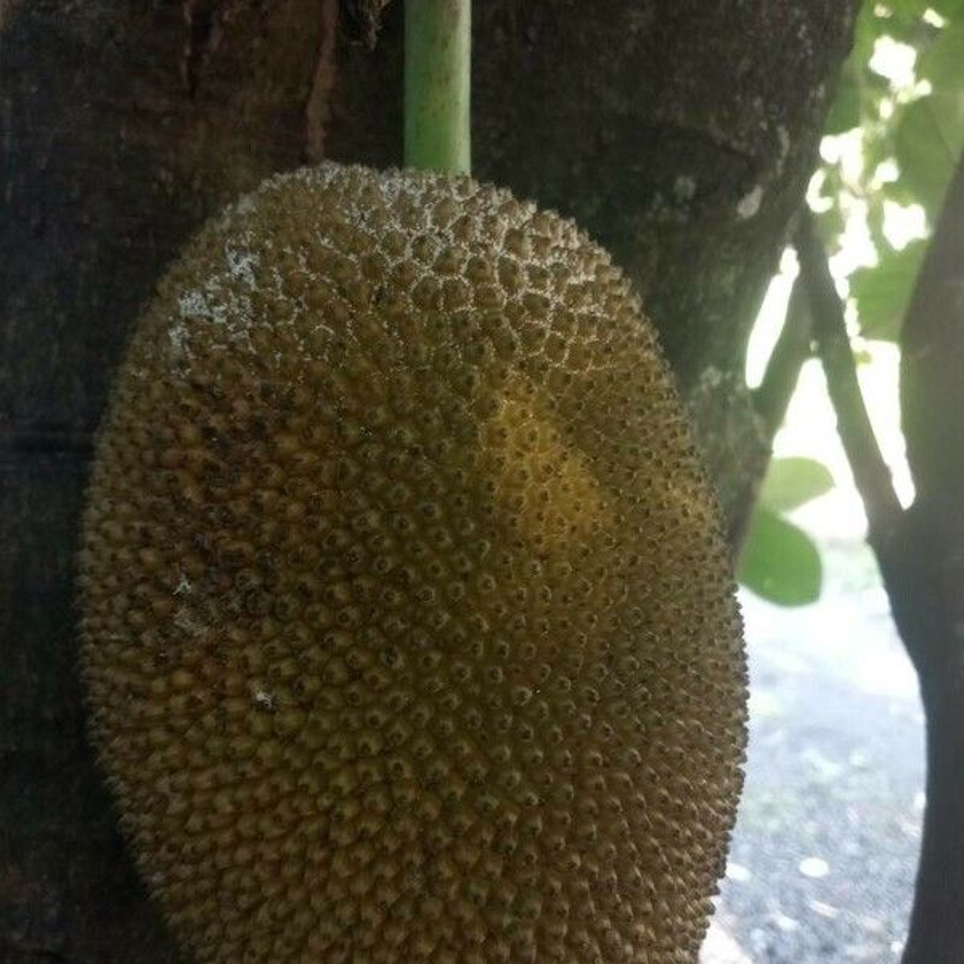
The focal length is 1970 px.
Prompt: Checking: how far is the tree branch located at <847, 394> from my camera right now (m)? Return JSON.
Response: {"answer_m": 1.556}

